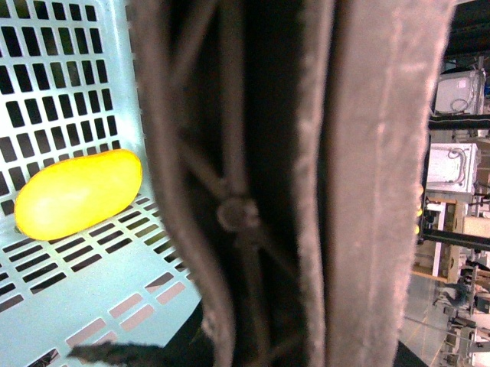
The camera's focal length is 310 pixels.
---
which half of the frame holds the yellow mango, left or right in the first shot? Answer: left
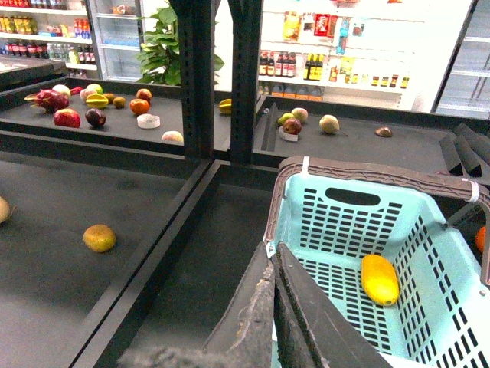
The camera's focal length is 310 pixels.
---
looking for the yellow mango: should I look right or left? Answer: right
